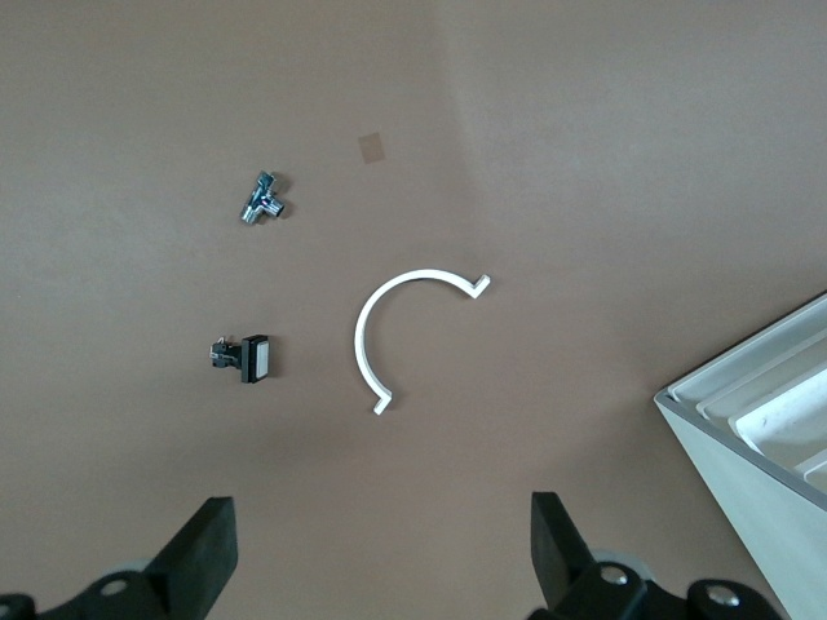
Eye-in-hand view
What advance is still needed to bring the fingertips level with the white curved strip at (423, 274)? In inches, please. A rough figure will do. In the gripper's forward direction, the gap from the tips to the white curved strip at (423, 274) measures 16 in.
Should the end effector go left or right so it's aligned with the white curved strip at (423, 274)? Relative to my fingers, the white curved strip at (423, 274) is on my right.
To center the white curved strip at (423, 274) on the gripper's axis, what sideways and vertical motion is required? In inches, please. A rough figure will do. In the end effector's frame, pointing the fingers straight at the white curved strip at (423, 274) calls for a shift of 1 in right and 3 in up.
